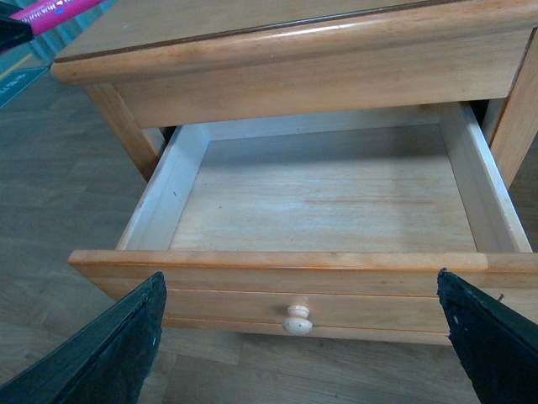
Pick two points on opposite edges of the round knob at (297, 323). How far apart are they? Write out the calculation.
Real size ~ 2.5 cm
Edges: (297, 305), (297, 334)
Size in pixels = 334 - 305 = 29 px
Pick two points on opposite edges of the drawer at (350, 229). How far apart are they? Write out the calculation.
Real size ~ 34.3 cm
Edges: (117, 245), (517, 218)
Size in pixels = sqrt((517 - 117)**2 + (245 - 218)**2) = 401 px
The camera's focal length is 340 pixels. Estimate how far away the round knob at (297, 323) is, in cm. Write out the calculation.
Depth = focal length * real size / size in pixels = 340 * 2.5 / 29 = 29.3 cm
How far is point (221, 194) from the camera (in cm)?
43.8
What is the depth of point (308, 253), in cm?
23.6
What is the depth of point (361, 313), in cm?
27.1
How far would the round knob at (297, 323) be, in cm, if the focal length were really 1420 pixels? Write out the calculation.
Depth = focal length * real size / size in pixels = 1420 * 2.5 / 29 = 122.4 cm
